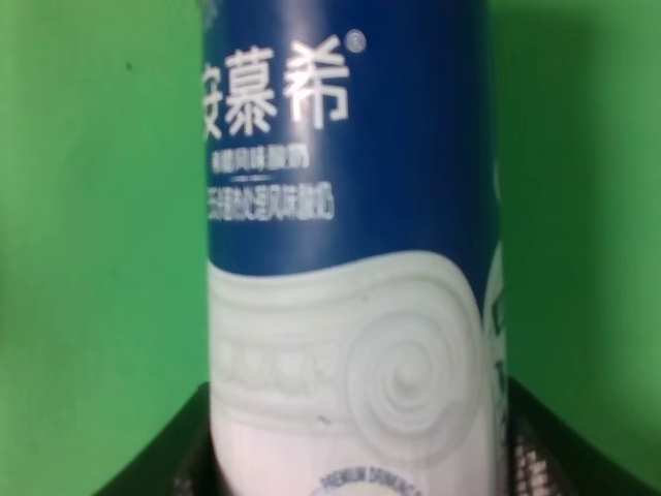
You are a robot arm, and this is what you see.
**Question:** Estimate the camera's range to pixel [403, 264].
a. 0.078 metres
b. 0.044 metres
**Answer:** a.

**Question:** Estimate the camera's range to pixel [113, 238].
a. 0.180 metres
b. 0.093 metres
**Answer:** a.

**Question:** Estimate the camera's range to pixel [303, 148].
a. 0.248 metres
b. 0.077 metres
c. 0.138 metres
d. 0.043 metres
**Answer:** b.

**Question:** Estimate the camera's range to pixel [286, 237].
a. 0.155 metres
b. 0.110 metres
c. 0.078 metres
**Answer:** c.

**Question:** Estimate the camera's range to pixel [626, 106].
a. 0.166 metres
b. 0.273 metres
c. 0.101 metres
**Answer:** a.

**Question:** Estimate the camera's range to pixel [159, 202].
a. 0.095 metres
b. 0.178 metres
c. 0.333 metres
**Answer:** b.

